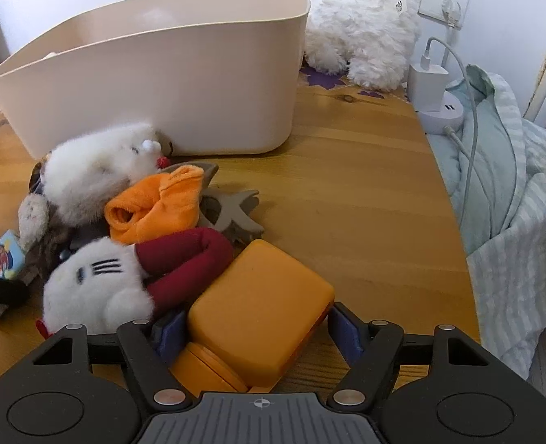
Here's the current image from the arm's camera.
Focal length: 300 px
farther from camera (the orange cloth at column 156, row 205 vs the charger at column 428, row 82) = The charger
d(the fluffy white plush at column 97, row 168, the striped blanket at column 516, row 213) = 41.3 cm
the fluffy white plush at column 97, row 168 depth (from camera) = 15.6 cm
the white cat plush at column 95, row 286 camera distance = 11.9 cm
the grey clip at column 231, row 211 camera depth = 17.6 cm
